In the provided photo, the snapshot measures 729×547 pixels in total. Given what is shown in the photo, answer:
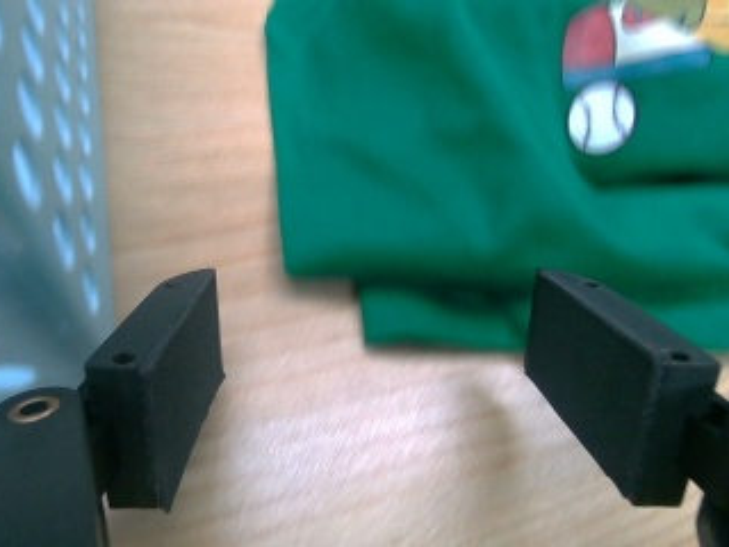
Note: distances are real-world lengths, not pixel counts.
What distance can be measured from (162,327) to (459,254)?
6.6 centimetres

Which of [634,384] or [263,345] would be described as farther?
[263,345]

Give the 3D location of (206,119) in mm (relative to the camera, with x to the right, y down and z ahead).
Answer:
(-51, -49, 154)

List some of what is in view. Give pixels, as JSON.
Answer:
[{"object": "shirt", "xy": [525, 172]}]

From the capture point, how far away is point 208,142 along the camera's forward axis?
14.8 centimetres

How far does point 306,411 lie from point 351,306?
2.9 cm

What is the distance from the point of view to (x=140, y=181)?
0.449 ft

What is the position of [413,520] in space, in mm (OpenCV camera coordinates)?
(10, 49, 99)

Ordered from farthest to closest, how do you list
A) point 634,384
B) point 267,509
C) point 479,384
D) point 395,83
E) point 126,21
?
point 126,21, point 395,83, point 479,384, point 267,509, point 634,384

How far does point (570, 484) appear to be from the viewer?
0.354 feet

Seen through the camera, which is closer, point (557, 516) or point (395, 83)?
point (557, 516)

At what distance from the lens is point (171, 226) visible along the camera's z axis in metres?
0.130

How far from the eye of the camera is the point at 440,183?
12.9 cm

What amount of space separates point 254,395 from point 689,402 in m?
0.079

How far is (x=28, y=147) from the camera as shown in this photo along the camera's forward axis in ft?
0.223

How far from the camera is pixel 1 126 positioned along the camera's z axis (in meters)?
0.058

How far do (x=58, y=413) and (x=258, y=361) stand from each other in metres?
0.056

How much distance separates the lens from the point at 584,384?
83 mm
